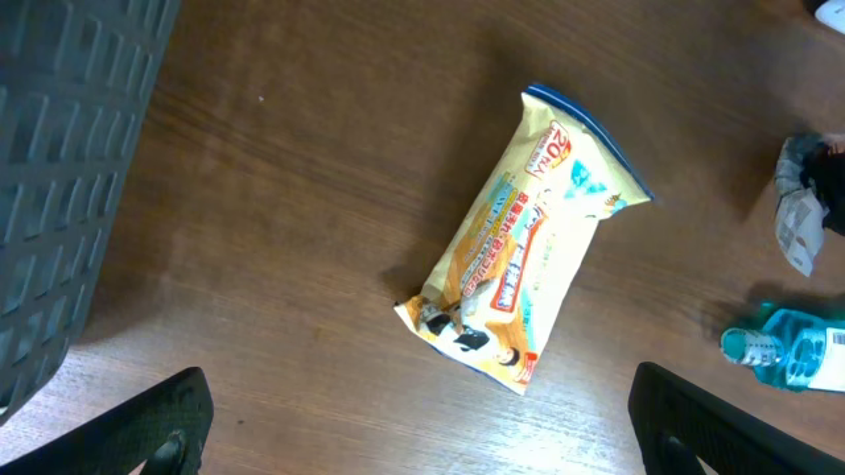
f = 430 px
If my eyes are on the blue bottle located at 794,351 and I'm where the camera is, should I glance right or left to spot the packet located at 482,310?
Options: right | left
left
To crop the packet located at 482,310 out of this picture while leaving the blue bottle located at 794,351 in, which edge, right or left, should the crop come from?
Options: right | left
left
